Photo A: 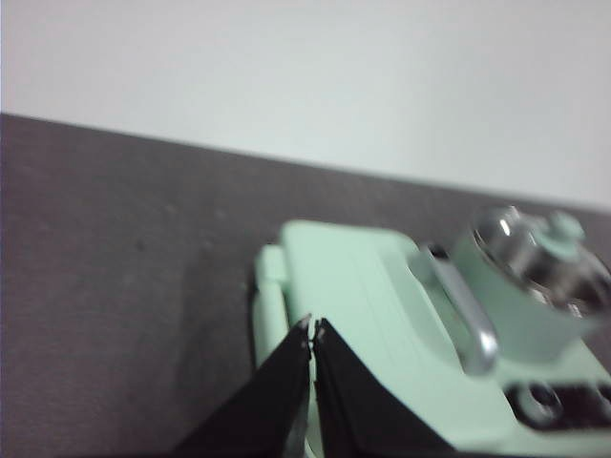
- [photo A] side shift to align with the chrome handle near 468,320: Right by 13cm
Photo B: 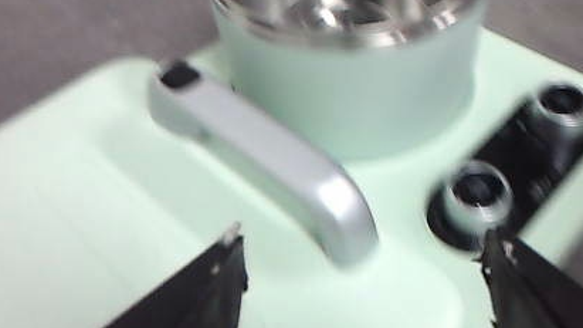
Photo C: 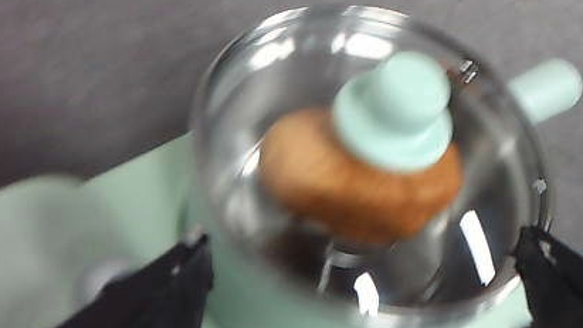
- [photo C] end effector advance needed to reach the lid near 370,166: 14cm
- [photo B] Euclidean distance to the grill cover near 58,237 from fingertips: 22cm
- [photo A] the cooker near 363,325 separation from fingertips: 26cm
